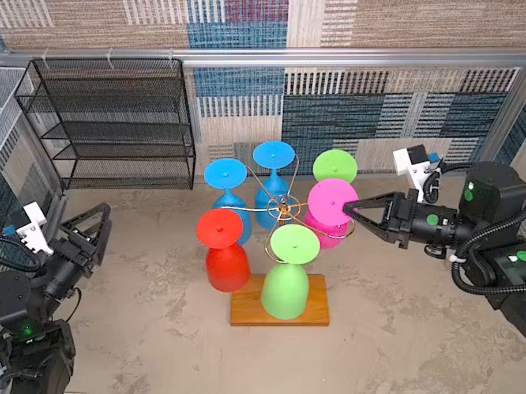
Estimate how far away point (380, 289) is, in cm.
100.5
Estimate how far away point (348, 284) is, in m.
1.011
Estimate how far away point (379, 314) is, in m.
0.964
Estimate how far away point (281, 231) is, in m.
0.677
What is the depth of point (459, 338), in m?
0.927
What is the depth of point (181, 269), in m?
1.043
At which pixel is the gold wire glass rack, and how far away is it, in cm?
(285, 206), 73.5 cm
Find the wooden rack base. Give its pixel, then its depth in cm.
(244, 303), 96.9 cm
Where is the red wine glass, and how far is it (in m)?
(220, 230), 0.702 m
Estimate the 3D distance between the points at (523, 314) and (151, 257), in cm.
79.8
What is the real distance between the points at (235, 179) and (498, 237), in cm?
40.8
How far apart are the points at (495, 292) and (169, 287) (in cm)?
68.7
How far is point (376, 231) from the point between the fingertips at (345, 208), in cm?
6.2
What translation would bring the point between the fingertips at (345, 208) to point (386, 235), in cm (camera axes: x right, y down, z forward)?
4.7, 4.1, -4.8
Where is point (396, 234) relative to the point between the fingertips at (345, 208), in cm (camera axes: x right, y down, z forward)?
5.5, 3.8, -6.8
